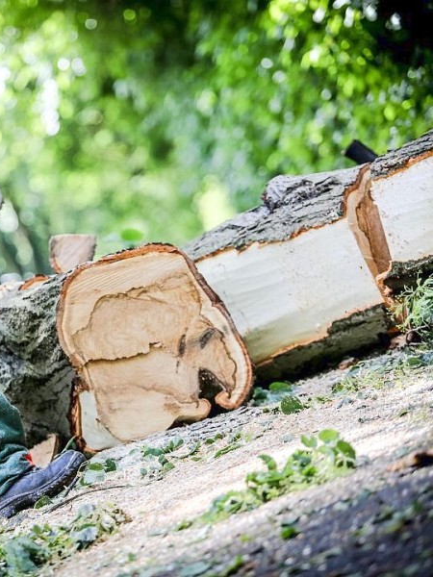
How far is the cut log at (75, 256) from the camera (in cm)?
940.6
